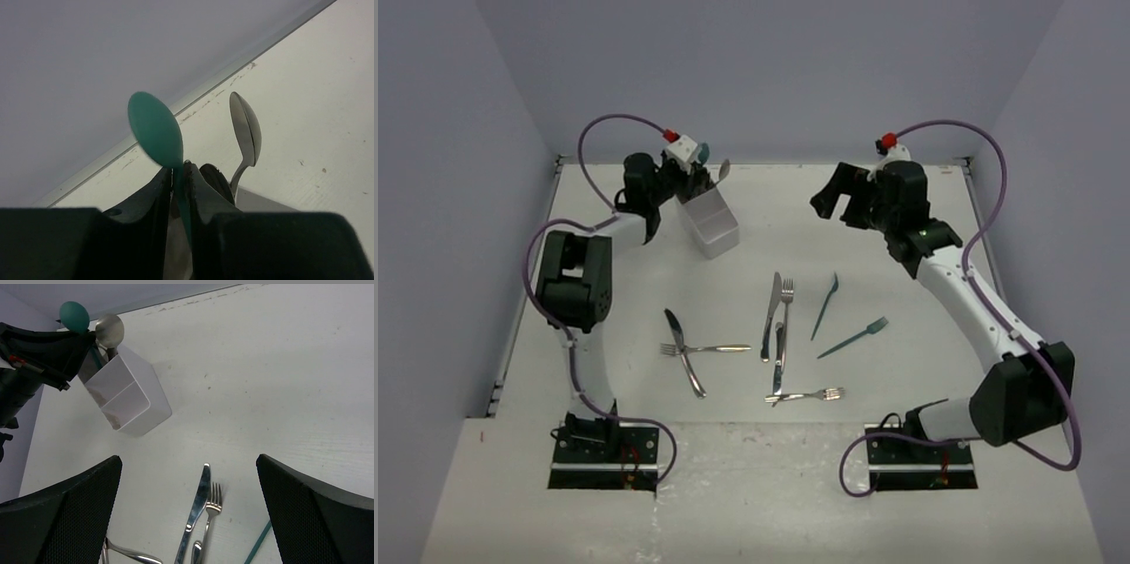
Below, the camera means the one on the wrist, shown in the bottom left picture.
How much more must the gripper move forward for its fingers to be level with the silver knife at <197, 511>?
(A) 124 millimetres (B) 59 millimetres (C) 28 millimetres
B
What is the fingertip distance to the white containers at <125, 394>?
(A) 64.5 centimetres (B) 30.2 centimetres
B
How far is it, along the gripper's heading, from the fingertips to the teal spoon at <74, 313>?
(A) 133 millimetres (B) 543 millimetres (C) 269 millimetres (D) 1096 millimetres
C
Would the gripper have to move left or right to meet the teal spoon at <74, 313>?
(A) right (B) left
B
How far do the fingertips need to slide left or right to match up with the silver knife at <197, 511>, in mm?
12 millimetres to the right
